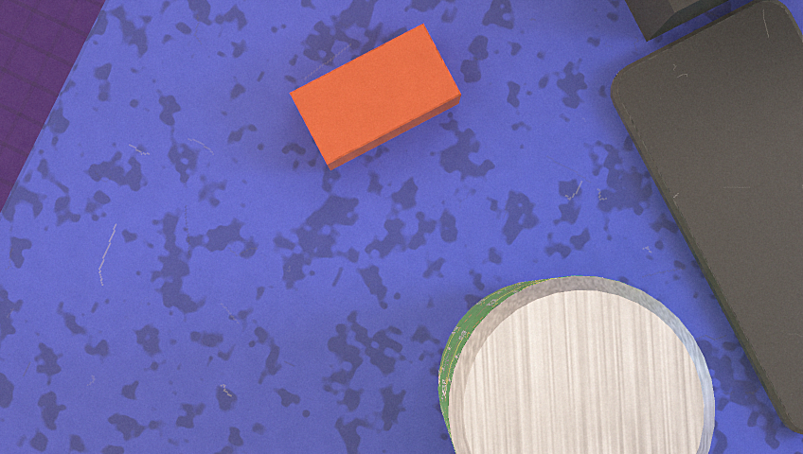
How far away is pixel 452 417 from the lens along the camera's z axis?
363 millimetres

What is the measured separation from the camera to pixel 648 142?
18.36 inches

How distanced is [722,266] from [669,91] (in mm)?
65

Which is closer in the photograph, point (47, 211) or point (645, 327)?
point (645, 327)

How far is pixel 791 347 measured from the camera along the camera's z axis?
462 mm

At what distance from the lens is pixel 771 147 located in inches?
18.35

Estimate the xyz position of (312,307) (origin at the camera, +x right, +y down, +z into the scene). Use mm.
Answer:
(-32, 29, 472)

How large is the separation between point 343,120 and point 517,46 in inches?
2.86

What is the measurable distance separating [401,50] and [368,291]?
87 mm

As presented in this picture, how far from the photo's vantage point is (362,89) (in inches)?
17.82

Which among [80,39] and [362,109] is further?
[80,39]

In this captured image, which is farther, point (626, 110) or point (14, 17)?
point (14, 17)

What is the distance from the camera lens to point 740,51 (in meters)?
0.47

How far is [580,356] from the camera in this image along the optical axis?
0.36 metres

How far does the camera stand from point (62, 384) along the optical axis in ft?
1.54

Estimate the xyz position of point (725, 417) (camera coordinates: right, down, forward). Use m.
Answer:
(0.116, 0.068, 0.469)
